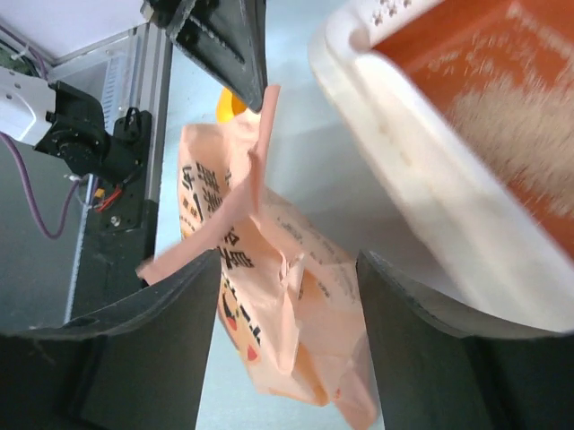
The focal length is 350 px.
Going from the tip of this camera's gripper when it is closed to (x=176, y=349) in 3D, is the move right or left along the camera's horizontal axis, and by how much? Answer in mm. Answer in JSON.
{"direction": "left", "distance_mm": 28}

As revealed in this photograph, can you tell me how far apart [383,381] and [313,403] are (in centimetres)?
12.1

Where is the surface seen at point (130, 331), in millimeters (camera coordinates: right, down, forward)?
(-31, 22, 67)

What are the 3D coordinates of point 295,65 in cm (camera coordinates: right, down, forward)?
(0.6, -21.7, 49.9)

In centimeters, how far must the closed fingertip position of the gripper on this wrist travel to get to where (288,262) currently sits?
6.6

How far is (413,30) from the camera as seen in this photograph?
0.362 m

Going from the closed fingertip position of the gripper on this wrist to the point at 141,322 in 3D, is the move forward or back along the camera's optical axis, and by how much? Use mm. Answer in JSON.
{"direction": "back", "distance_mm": 75}

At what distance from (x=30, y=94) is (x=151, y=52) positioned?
0.287 m

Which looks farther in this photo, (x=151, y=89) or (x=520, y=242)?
(x=151, y=89)

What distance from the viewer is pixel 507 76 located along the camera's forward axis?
0.381 m

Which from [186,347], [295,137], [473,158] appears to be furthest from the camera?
[295,137]

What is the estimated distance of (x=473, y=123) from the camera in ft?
1.243

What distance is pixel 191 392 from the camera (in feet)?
0.333

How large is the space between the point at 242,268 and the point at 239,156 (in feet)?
0.319

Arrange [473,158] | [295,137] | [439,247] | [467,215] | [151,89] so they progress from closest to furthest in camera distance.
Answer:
[473,158] < [467,215] < [439,247] < [295,137] < [151,89]

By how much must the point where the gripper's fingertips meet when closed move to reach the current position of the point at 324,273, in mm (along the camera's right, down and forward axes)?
(24, 22, 92)

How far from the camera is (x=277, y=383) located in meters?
0.208

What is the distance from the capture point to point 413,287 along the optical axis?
100 mm

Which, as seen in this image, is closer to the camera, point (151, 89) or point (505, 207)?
point (505, 207)

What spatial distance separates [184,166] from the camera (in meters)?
0.275

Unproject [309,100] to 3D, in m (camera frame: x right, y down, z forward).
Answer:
(0.025, -0.157, 0.472)

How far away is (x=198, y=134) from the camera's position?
29.6cm

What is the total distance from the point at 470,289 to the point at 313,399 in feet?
0.418

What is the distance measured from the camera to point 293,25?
0.527 m

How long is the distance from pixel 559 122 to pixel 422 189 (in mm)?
199

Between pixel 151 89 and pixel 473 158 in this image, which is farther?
pixel 151 89

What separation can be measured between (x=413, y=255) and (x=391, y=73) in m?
0.191
